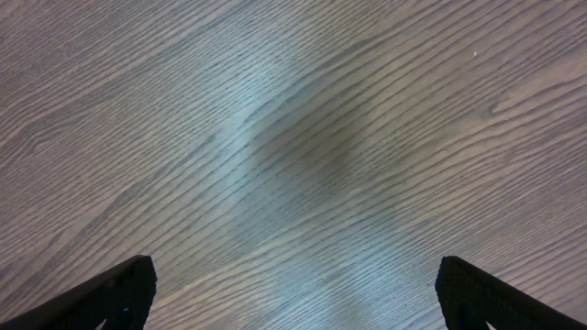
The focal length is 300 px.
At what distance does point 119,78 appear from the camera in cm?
27.8

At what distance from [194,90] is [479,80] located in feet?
0.888

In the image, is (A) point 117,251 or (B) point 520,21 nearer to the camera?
(B) point 520,21

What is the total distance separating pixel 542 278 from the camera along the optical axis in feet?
1.056

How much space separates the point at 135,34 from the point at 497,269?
437 millimetres

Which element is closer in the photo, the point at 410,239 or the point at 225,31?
the point at 225,31

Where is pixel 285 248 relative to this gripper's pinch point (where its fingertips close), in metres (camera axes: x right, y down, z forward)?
(-0.005, 0.054, 0.217)

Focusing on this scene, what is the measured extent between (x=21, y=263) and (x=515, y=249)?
0.525 m

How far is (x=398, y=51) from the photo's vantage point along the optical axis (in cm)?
27.6

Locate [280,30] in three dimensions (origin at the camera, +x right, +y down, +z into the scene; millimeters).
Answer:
(-10, -122, 272)

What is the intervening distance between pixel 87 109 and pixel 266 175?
0.183 m

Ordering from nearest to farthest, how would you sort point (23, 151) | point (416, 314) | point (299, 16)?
point (299, 16) < point (23, 151) < point (416, 314)

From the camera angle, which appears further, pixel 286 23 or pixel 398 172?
pixel 398 172

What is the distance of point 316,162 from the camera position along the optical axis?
295mm

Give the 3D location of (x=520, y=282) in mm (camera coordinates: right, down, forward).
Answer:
(252, 131, 323)

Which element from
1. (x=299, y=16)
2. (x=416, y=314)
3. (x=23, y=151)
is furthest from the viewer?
(x=416, y=314)

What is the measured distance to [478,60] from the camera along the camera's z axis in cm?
27.8

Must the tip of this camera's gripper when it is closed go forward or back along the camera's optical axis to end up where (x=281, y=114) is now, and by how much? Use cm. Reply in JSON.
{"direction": "forward", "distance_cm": 19.1}

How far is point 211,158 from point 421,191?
21.4 cm

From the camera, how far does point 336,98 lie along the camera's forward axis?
0.283 meters

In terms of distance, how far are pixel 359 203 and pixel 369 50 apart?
0.148 metres

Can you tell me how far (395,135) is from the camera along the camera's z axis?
29.1cm

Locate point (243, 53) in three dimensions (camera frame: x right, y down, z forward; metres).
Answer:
(-0.044, -0.102, 0.275)

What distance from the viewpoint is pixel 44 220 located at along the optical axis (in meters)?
0.304

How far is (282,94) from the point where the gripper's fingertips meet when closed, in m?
0.213

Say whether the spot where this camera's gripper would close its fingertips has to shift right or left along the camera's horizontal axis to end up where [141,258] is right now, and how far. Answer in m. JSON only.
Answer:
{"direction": "left", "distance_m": 0.045}

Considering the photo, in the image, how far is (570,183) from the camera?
0.990ft
